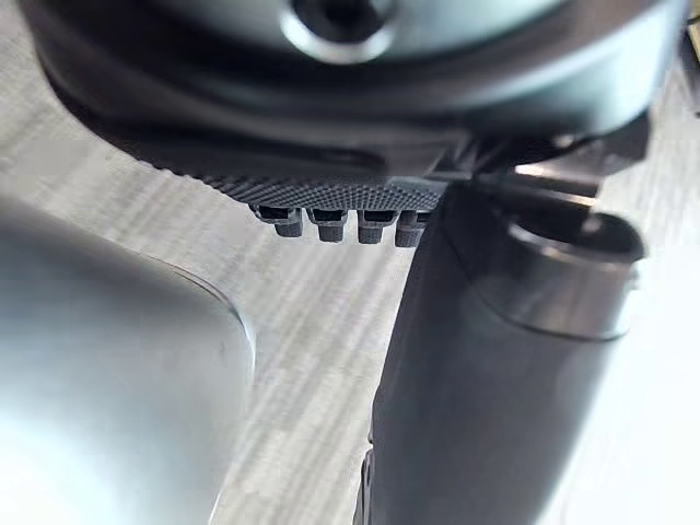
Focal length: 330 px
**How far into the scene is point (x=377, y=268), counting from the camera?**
Somewhere near 73.7 centimetres.

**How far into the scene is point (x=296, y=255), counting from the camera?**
Somewhere near 64.8 centimetres.

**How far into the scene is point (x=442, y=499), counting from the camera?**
Somewhere near 5.4 centimetres.

